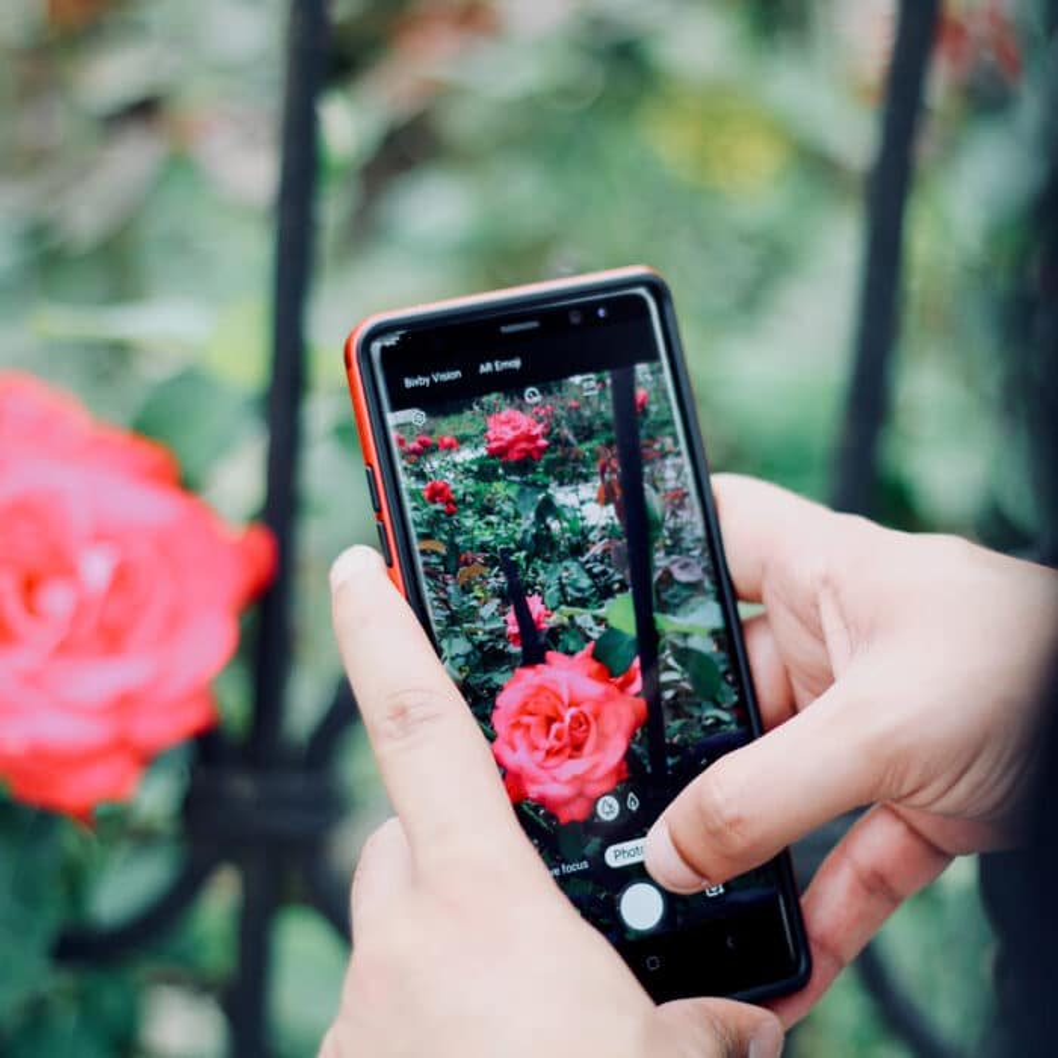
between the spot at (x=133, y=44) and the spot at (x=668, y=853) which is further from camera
spot at (x=133, y=44)

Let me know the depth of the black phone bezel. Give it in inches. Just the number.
15

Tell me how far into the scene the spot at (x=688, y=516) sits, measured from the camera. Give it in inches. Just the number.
15

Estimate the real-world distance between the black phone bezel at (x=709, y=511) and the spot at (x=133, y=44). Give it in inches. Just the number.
9

